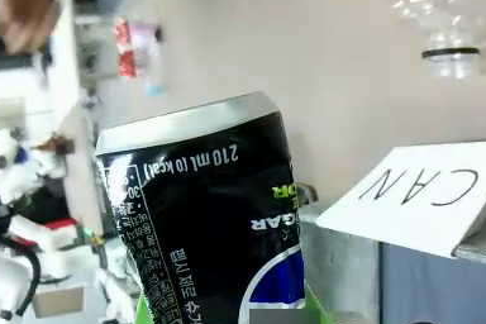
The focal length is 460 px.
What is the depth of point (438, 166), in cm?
28.8
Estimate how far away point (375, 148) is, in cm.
41.1
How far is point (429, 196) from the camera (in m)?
0.268
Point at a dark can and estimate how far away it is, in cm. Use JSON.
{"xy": [204, 255], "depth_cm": 11.2}
